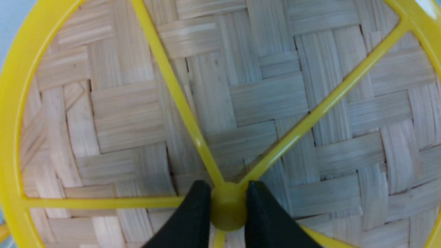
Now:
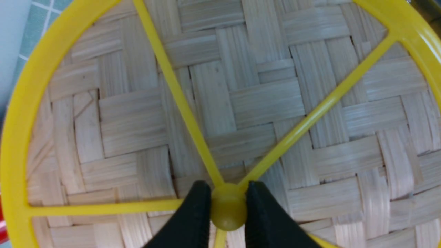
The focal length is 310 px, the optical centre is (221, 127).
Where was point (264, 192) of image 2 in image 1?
on the gripper
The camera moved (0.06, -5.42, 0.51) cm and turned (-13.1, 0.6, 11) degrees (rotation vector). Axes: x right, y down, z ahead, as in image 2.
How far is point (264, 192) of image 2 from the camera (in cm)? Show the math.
Match in image 1: it moves with the camera, so can't triangulate
Depth by eye ≈ 10.4 cm
